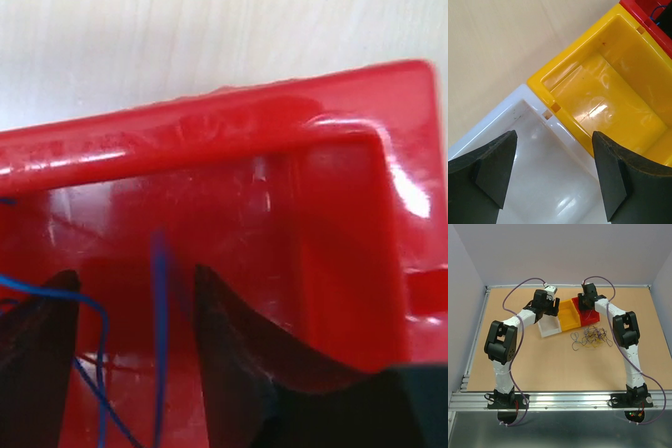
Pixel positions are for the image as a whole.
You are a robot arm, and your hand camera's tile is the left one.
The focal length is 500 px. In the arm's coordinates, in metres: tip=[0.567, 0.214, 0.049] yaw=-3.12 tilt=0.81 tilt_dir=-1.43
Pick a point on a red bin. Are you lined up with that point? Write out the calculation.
Red bin: at (126, 149)
Going straight down, the gripper lands at: (141, 272)
Offset right in the picture ≈ 0.010 m (measured in the arm's xy plane; from this camera angle, the point appears left of the landing spot)
Offset up in the picture ≈ 0.035 m
Picture right, in the arm's axes = (cos(yaw), sin(yaw)) = (cos(-3.12), sin(-3.12)) = (-1.000, -0.022)
Picture up, in the arm's axes = (-sin(yaw), cos(yaw)) = (0.022, -1.000)
Move = offset right × picture right + offset up × picture up = 0.010 × (-1.000, -0.022) + 0.035 × (0.022, -1.000) = (-0.009, -0.035) m
Goal = tip + move = (0.567, 0.214) + (-0.009, -0.035) = (0.558, 0.179) m
Length of the move = √((-0.009)² + (-0.035)²) = 0.036 m
Lined up (within 0.02 m)? 0.036 ≥ 0.02, so no
